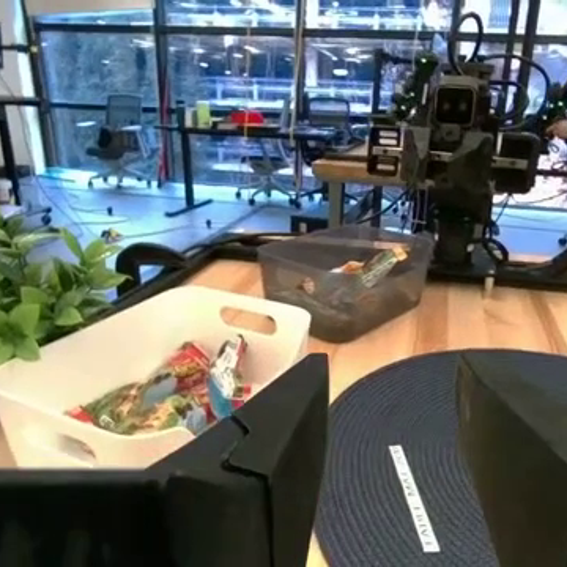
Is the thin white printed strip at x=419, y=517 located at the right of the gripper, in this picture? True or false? true
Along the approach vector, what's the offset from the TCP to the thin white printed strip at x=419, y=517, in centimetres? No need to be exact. 15cm
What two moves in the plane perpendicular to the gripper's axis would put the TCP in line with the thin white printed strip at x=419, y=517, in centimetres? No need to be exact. right: 3cm, down: 19cm
